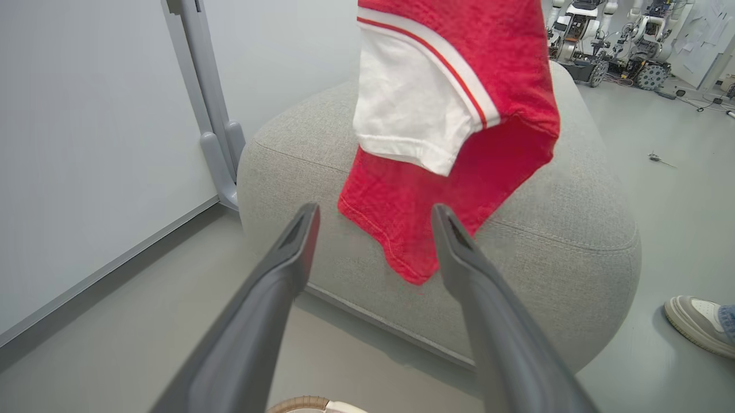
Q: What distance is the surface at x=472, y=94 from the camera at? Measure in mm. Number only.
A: 219
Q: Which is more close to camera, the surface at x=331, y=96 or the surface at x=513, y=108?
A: surface at x=513, y=108
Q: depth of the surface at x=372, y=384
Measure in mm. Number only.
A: 442
